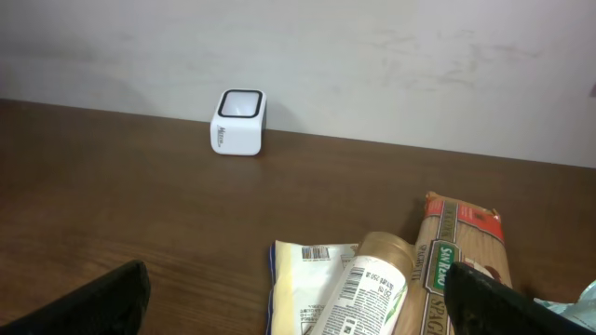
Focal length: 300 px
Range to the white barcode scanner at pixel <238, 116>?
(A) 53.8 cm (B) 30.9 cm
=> A
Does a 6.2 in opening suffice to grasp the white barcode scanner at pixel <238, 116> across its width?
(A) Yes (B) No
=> A
